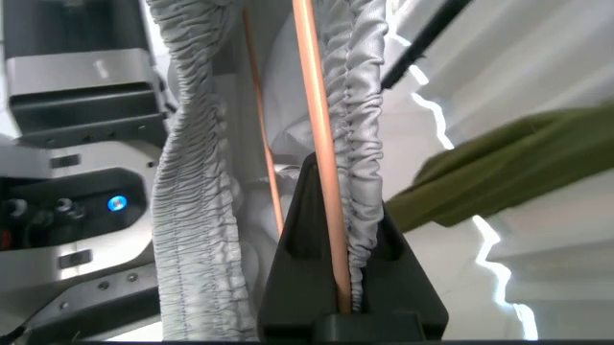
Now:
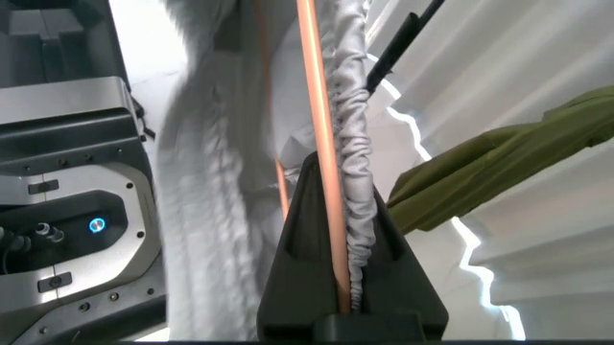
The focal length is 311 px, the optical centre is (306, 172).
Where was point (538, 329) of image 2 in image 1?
[552, 329]
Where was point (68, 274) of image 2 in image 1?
[89, 252]
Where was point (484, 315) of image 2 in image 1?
[496, 313]
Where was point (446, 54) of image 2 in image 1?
[481, 39]
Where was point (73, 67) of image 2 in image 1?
[96, 37]
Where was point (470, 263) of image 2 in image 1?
[487, 258]
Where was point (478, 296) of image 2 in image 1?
[491, 293]
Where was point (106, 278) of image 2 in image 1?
[126, 258]
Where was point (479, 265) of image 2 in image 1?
[496, 262]
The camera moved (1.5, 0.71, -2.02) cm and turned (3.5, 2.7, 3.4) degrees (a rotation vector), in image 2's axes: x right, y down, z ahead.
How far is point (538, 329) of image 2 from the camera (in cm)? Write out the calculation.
Same point in image 1: (552, 329)
Lens distortion: small
With the camera's turn undone = (552, 329) rotated by (-3.5, -2.7, -3.4) degrees = (545, 333)
Shift in x = 545 − 538 = 7 px, too small to triangulate
Estimated depth ≈ 120.2 cm
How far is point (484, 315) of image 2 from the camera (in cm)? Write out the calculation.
Same point in image 1: (496, 313)
Lens distortion: small
With the camera's turn undone = (496, 313) rotated by (-3.5, -2.7, -3.4) degrees = (490, 321)
Shift in x = 490 − 484 = 6 px, too small to triangulate
Estimated depth ≈ 128.3 cm
